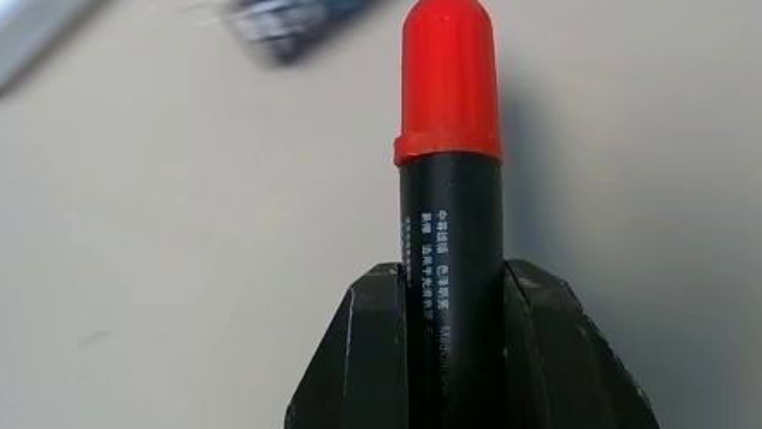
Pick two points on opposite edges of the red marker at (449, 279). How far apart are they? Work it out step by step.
True size ≈ 1.5 cm
Edge pixels: (407, 280), (501, 278)
Apparent size = √((501 − 407)² + (280 − 278)²) = 94 px
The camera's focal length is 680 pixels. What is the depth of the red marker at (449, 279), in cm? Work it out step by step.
Depth = focal length × true size ÷ apparent size = 680 × 1.5 ÷ 94 = 10.9 cm
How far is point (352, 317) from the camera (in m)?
0.10
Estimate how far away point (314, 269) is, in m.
0.17
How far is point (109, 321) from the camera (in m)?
0.17
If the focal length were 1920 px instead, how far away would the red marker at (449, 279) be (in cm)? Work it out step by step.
Depth = focal length × true size ÷ apparent size = 1920 × 1.5 ÷ 94 = 30.6 cm
